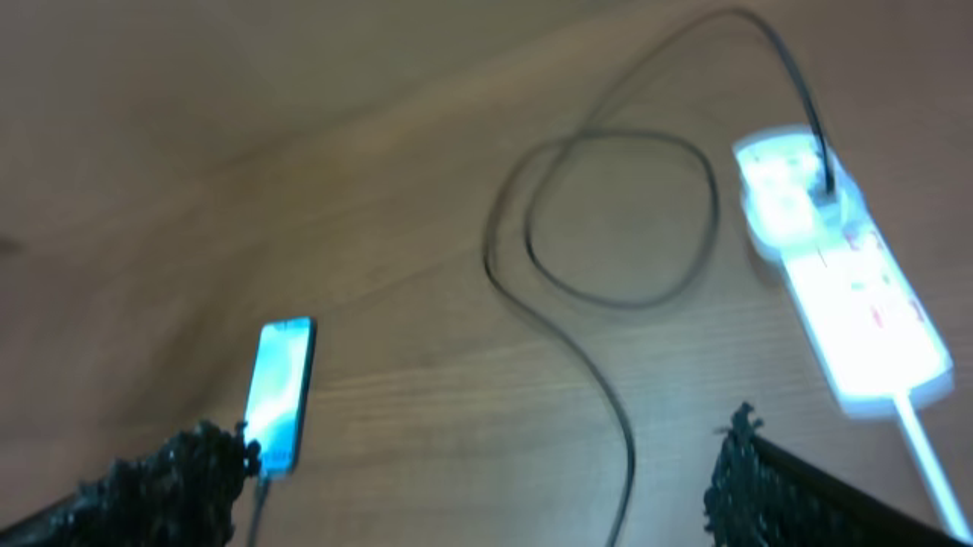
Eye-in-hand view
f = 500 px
the phone depth (from camera): 538 millimeters
object length the phone: 161 millimeters
